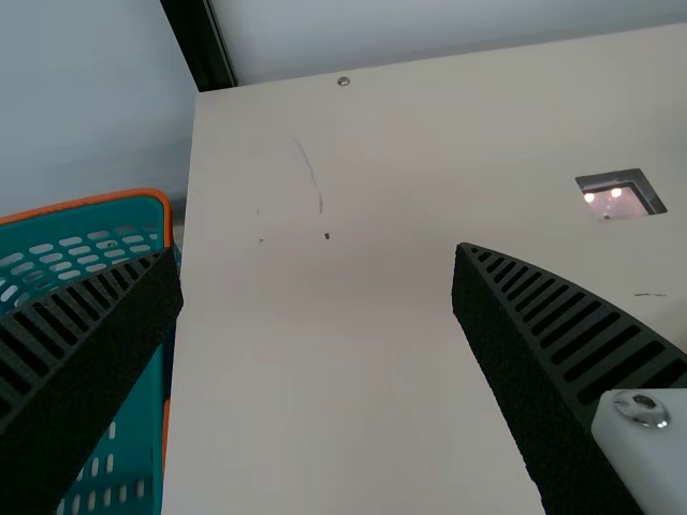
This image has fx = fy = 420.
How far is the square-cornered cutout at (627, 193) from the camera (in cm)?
37.2
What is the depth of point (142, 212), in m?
0.474
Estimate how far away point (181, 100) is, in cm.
52.7
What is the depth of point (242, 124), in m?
0.443
